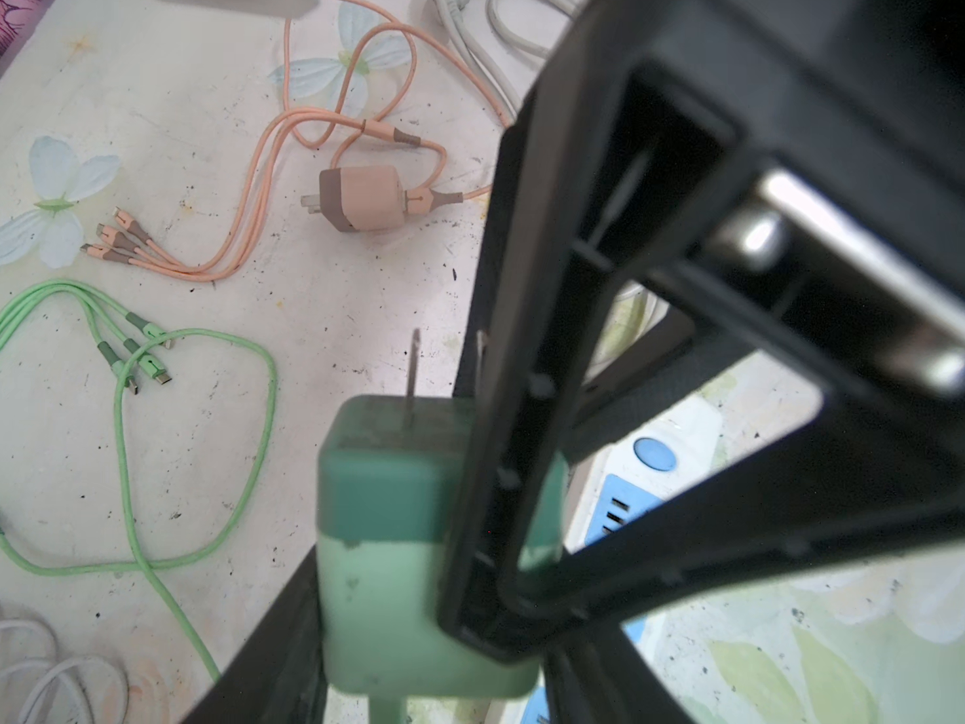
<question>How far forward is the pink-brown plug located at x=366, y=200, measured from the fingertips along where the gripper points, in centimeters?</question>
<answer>19.7</answer>
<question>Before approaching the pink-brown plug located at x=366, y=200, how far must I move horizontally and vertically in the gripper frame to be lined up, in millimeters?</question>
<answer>43 to the left; 29 up</answer>
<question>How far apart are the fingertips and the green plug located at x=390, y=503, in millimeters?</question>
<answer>36</answer>
